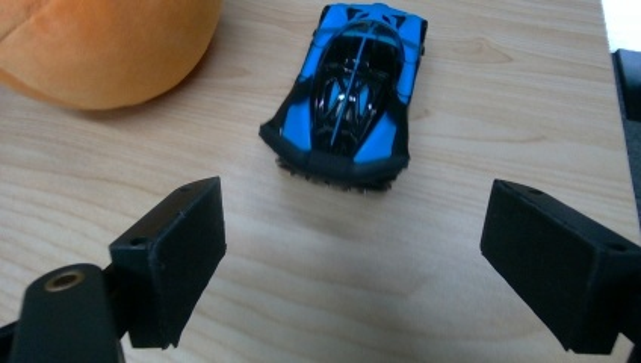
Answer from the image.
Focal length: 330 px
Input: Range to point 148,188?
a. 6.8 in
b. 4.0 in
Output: a.
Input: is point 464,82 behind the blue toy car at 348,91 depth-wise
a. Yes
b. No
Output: a.
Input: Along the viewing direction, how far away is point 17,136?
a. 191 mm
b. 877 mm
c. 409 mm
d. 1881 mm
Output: a.
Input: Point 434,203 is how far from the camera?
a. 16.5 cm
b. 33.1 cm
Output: a.
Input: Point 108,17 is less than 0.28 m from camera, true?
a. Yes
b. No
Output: a.
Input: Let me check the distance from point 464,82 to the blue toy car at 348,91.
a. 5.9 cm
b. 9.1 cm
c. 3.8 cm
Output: b.
